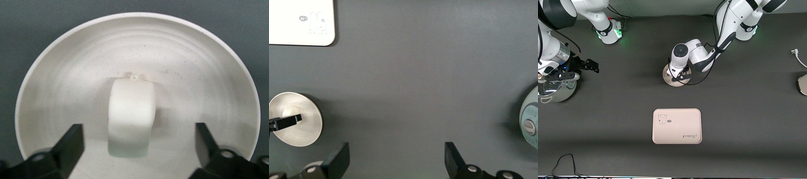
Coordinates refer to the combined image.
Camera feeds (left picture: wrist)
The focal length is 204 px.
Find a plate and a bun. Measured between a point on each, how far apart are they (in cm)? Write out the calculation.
Plate: at (63, 45), depth ~ 15.3 cm
Bun: at (133, 114), depth ~ 15.2 cm
Difference across the image ~ 7.4 cm
Depth difference = 15.3 - 15.2 = 0.1 cm
Distance = sqrt(difference across the image**2 + depth difference**2) = sqrt(7.4**2 + 0.1**2) = 7.4 cm
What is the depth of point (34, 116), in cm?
17.0
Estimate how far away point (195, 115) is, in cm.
18.9
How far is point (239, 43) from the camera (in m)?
0.18
